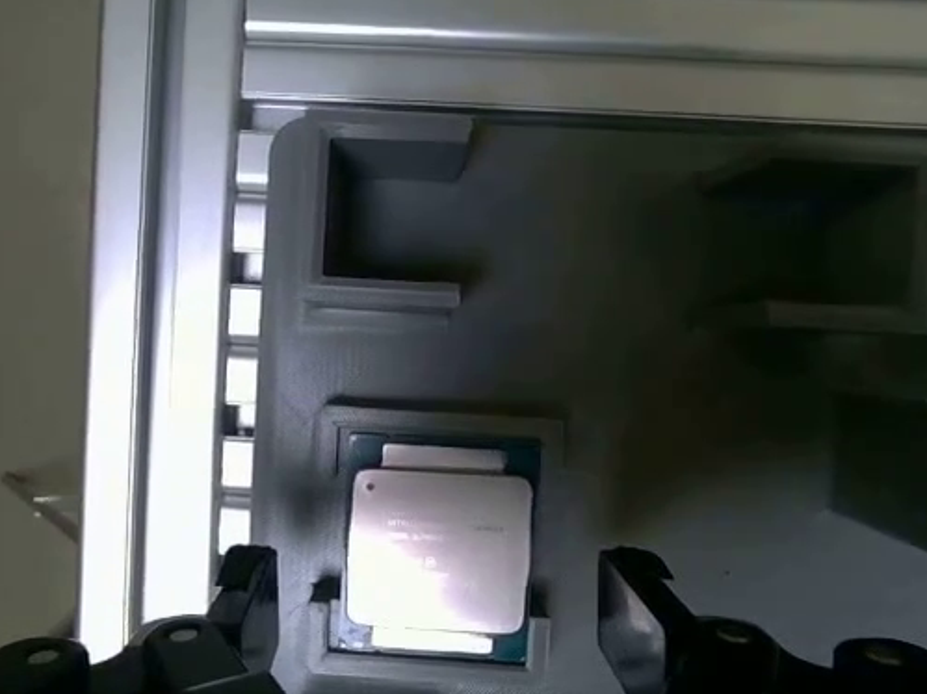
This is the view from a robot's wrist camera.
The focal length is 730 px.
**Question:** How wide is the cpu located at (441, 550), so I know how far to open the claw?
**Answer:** I'd put it at 42 millimetres.

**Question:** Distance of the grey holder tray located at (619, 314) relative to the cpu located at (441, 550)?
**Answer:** I'd say 72 millimetres.

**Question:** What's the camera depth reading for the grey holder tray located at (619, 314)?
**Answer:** It's roughly 180 millimetres from the lens.

